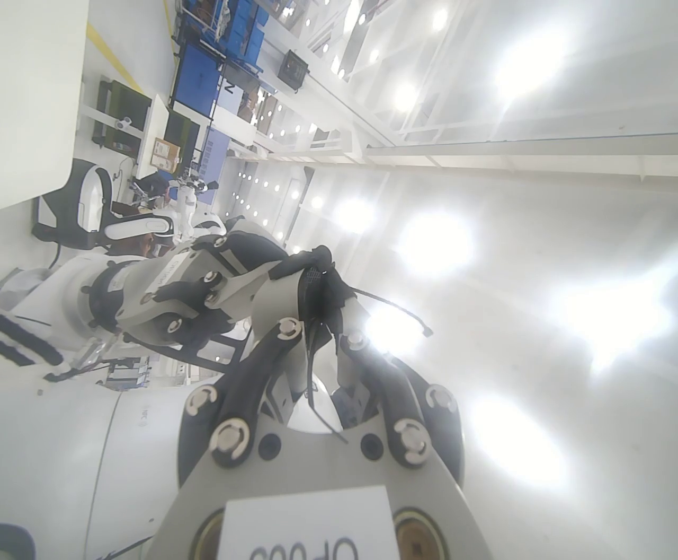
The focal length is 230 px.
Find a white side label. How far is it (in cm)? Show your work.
Location: (349, 524)
Edges: (223, 523), (392, 523)
Apparent size = 392 - 223 = 169 px
Real size ~ 3.6 cm
Depth = focal length * real size / apparent size = 230 * 3.6 / 169 = 4.9 cm
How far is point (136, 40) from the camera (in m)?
2.427
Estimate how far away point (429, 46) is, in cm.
314.5
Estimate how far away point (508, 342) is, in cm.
192.6
